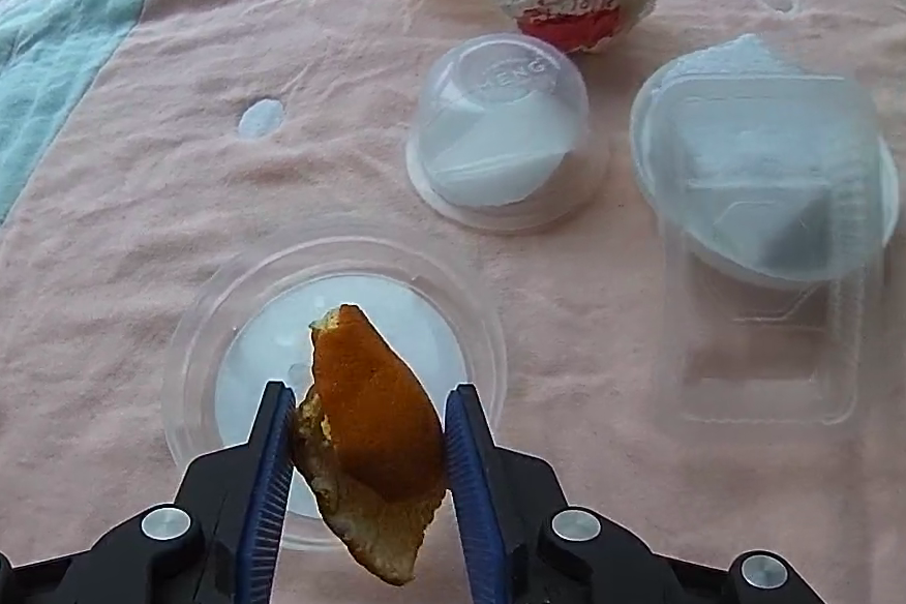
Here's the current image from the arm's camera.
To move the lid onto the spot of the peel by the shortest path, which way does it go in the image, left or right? Right.
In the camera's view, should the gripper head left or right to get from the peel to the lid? Left.
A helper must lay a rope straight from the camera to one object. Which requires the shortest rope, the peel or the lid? The peel.
